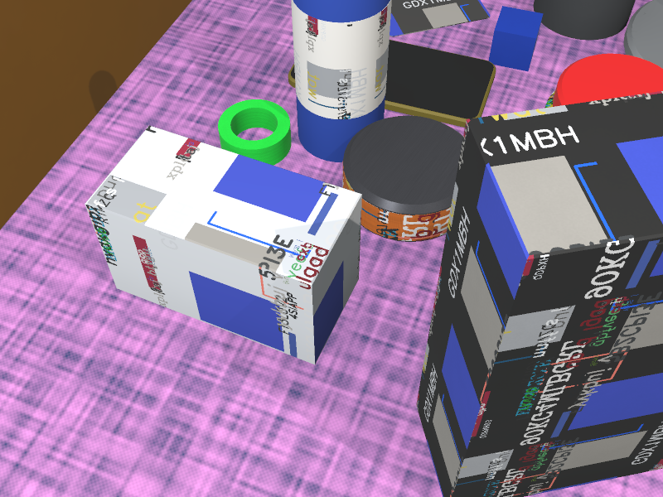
The box at column 229, row 240 lies at roughly 16.1 inches from the camera.
The cube at column 515, row 38 lies at roughly 23.2 inches from the camera.
The can at column 404, row 176 lies at roughly 19.5 inches from the camera.
The spot at pixel column 449, row 73 lies at roughly 23.4 inches from the camera.
The spot at pixel column 144, row 81 lies at roughly 23.7 inches from the camera.
The spot at pixel column 149, row 311 lies at roughly 18.8 inches from the camera.
In camera coordinates, the spot at pixel column 352, row 83 has a depth of 19.5 inches.
The spot at pixel column 442, row 405 appears at a camera distance of 14.8 inches.
